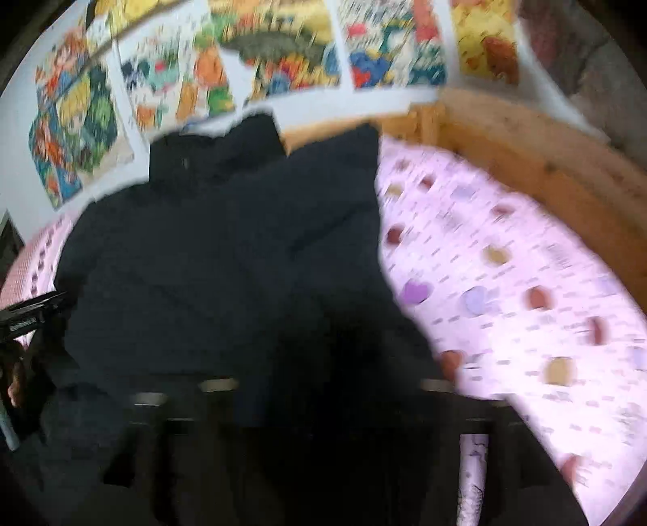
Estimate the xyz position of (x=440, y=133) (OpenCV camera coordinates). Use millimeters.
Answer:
(257, -311, 454)

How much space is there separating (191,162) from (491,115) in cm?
50.7

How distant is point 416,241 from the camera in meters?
0.163

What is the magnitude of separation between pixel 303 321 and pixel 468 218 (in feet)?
0.451

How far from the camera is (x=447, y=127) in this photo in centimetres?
42.9

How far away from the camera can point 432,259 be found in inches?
5.86

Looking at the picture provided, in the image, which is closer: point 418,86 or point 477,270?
point 477,270

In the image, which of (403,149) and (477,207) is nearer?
(477,207)

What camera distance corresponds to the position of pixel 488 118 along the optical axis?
316 mm

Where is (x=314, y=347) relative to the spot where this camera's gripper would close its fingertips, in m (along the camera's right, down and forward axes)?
(-0.007, 0.002, -0.005)

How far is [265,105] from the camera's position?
457 millimetres

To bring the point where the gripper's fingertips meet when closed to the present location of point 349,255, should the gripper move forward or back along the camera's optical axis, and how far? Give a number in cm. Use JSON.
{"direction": "forward", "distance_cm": 2.7}

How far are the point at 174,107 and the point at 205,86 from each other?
0.090 metres

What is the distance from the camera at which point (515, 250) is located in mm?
126

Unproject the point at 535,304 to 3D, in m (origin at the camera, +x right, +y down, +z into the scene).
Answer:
(0.114, 0.017, 0.099)

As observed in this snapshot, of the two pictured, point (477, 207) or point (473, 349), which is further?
point (477, 207)

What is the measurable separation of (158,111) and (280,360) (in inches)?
25.07

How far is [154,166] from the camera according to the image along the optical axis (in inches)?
11.71

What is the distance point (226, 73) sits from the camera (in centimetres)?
38.6

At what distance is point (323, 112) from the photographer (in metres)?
0.486

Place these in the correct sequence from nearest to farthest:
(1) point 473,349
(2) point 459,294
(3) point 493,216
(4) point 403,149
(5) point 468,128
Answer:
(1) point 473,349 → (2) point 459,294 → (3) point 493,216 → (4) point 403,149 → (5) point 468,128

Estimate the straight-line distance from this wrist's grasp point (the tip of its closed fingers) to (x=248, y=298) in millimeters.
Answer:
54

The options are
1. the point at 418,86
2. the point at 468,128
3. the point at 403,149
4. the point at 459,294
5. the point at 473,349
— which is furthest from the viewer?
the point at 418,86

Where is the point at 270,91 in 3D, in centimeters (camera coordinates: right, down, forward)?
(-12.1, -39.9, 43.7)

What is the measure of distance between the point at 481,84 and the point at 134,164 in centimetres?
95.4

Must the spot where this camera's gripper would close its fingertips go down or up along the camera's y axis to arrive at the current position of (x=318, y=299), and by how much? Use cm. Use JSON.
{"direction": "up", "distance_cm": 2.1}

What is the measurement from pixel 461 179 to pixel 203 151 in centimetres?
33.2
